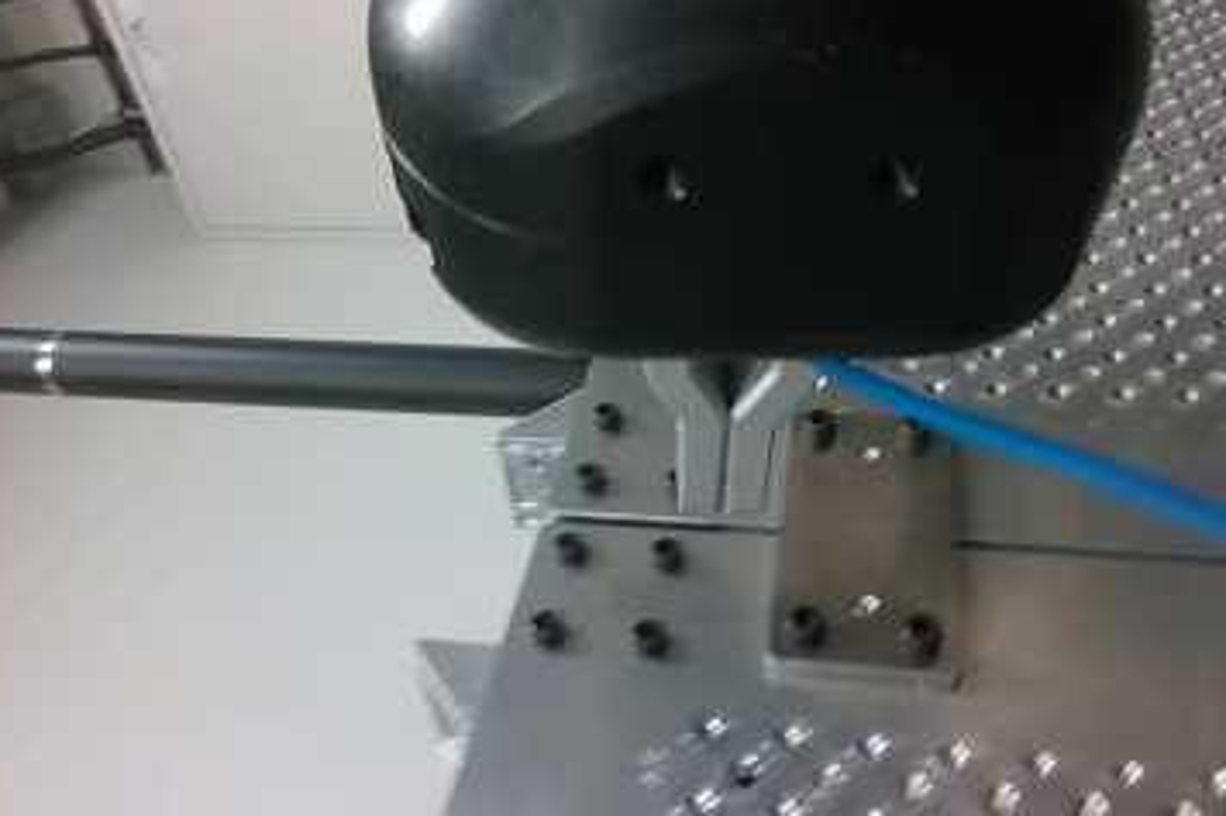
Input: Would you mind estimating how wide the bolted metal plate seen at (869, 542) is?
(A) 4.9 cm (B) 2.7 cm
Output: (A) 4.9 cm
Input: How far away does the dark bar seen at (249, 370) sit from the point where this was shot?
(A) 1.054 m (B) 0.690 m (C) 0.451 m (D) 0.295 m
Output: (C) 0.451 m
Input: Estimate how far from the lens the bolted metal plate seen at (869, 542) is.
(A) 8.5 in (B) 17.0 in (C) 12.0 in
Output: (C) 12.0 in
